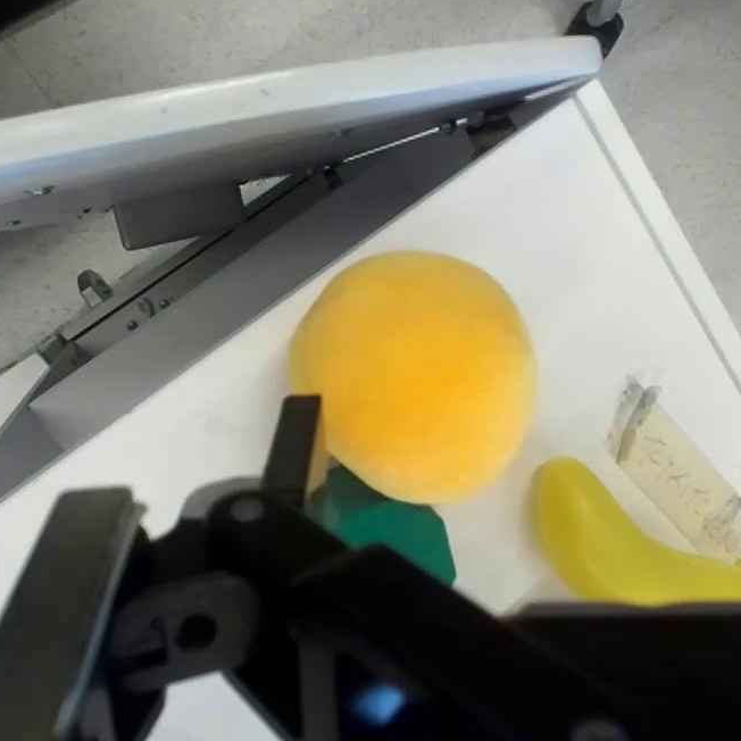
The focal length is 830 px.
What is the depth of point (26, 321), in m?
1.027
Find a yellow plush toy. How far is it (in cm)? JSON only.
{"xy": [411, 356], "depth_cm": 20.1}
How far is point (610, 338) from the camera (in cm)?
27.7
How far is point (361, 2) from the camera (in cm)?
108.5
